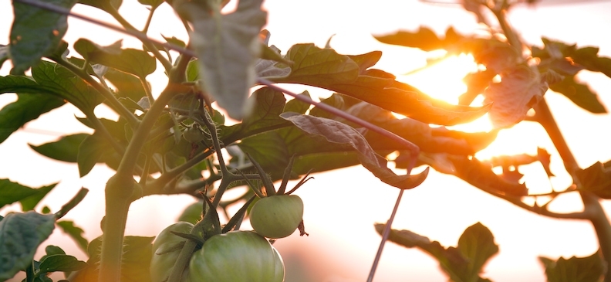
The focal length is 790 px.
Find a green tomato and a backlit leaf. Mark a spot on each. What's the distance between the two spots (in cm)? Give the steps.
Green tomato: pixel (277, 215), depth ≈ 58.5 cm
Backlit leaf: pixel (357, 144), depth ≈ 57.0 cm
Gap in the image plane ≈ 7.9 cm
Depth gap = 58.5 − 57.0 = 1.5 cm
Total distance = √(gap in the image plane² + depth gap²) = √(7.9² + 1.5²) = 8.0 cm
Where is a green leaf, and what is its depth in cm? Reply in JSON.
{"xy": [370, 86], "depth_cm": 58.1}
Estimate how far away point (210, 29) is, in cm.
40.4
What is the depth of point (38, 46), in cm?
46.1
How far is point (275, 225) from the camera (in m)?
0.58
